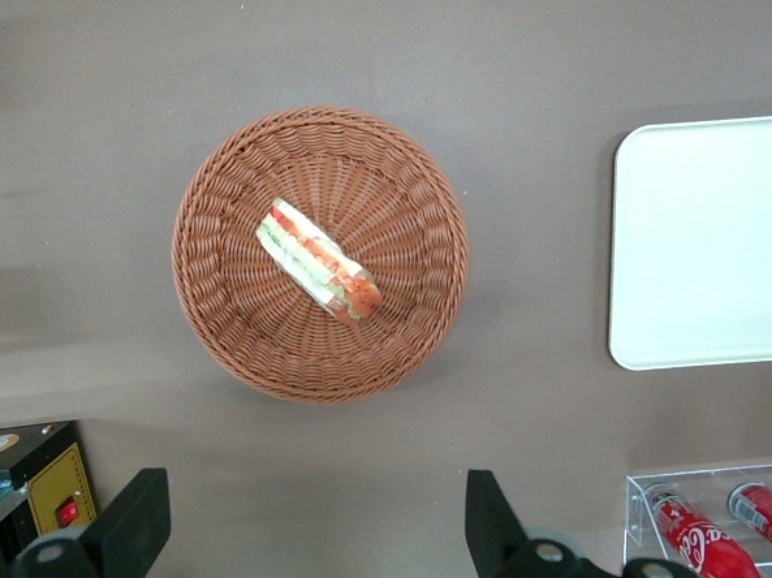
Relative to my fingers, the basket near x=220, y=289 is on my left.
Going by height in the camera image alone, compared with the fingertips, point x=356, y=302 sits higher.
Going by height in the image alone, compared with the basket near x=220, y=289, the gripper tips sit lower.
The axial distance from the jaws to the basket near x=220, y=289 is 38.9 cm.
